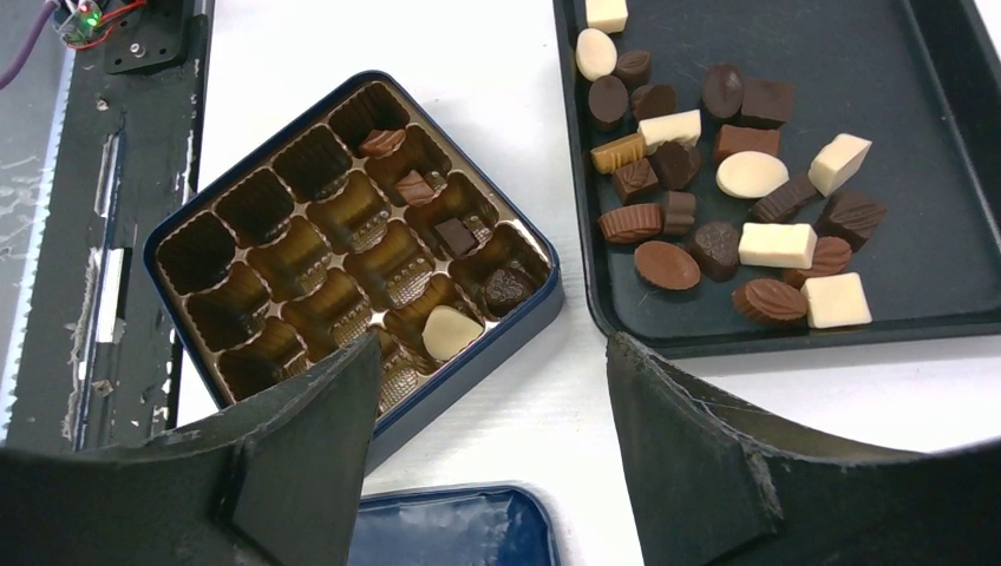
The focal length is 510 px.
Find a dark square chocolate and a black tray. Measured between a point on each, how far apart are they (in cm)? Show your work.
Dark square chocolate: pixel (770, 94), depth ≈ 30.6 cm
Black tray: pixel (888, 61), depth ≈ 31.9 cm
Offset in the image plane ≈ 8.6 cm
Depth offset = 31.9 - 30.6 = 1.3 cm
Straight-line distance = sqrt(offset in the image plane^2 + depth offset^2) = sqrt(8.6^2 + 1.3^2) = 8.7 cm
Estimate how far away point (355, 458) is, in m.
0.120
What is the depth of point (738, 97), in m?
0.309
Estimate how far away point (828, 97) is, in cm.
31.8
